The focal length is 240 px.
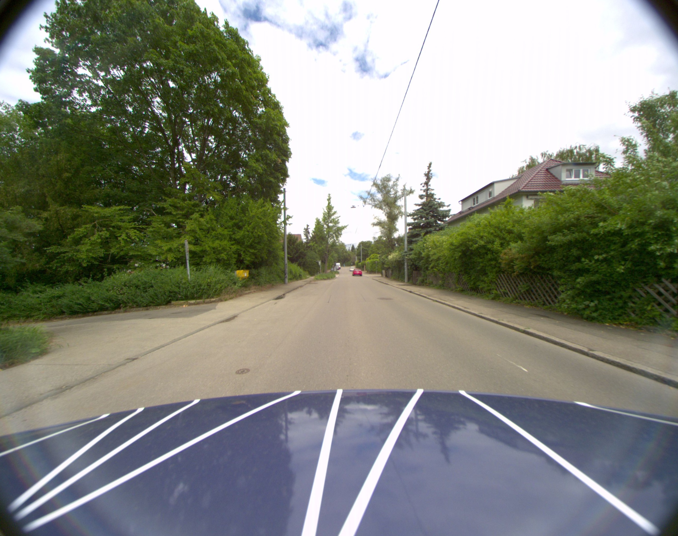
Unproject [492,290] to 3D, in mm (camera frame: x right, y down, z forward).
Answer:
(6487, 850, 10126)

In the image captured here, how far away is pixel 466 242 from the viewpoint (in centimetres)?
1075

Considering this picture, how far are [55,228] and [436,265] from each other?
20515 mm

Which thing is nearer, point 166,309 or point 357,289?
point 166,309

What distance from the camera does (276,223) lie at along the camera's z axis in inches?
632

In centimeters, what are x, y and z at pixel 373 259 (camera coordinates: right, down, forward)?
(754, -247, 5394)

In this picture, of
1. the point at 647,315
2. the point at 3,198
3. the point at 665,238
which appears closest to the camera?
the point at 665,238

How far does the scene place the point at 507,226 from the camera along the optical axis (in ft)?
31.1

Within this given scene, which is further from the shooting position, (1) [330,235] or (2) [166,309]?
(1) [330,235]

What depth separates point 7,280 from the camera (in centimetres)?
548

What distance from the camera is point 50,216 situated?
34.7 feet

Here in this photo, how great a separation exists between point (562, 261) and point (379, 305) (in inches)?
242

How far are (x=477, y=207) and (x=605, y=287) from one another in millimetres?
22524

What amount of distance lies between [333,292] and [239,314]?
8.23 m

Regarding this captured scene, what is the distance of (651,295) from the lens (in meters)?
4.93

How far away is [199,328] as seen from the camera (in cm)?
717

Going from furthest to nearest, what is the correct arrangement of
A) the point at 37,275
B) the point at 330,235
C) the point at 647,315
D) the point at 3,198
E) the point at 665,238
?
the point at 330,235, the point at 37,275, the point at 3,198, the point at 647,315, the point at 665,238

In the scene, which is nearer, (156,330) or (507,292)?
(156,330)

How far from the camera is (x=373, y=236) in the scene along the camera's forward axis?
37.7 m

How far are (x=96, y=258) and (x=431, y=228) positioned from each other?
2343 centimetres

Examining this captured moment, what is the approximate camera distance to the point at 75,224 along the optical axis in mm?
11835

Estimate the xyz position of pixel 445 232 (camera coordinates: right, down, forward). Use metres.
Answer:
(8.29, -3.00, 18.74)

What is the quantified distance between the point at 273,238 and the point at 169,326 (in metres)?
9.38
